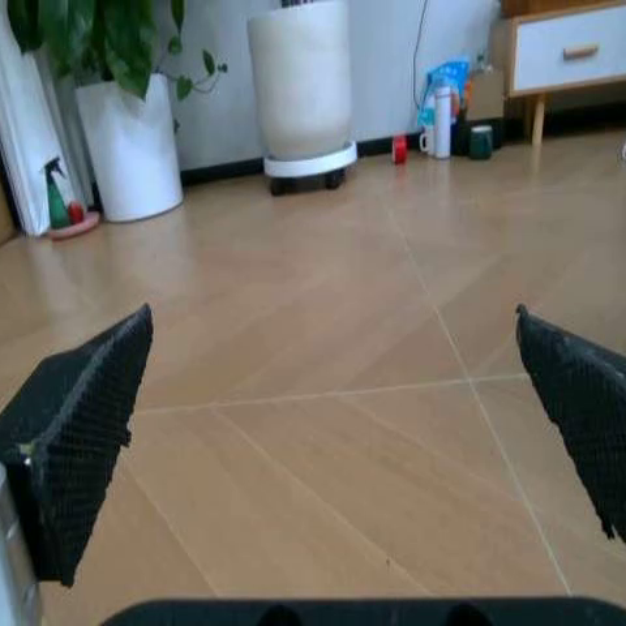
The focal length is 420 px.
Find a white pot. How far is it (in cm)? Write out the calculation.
Pixel: (128, 131)
Edges: (90, 155), (174, 142)
Size in the image = sqrt((174 - 90)^2 + (155 - 142)^2) = 85 px
Real size: about 33.9 cm
Distance from the camera = focal length * real size / size in the image = 420 * 33.9 / 85 = 167.5 cm
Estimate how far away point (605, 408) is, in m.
0.092
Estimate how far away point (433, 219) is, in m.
1.244
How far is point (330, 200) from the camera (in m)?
1.572
